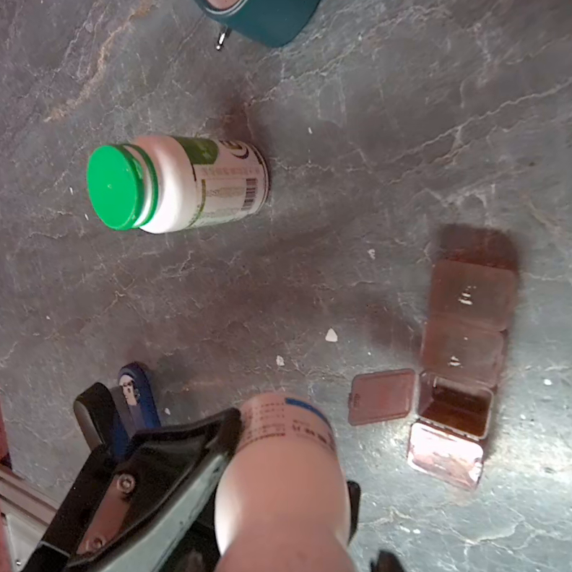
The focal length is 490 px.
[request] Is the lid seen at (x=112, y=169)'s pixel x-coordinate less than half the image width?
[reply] Yes.
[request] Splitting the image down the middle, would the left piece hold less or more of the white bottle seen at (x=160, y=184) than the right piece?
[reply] More.
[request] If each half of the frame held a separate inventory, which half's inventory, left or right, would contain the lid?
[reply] Left.
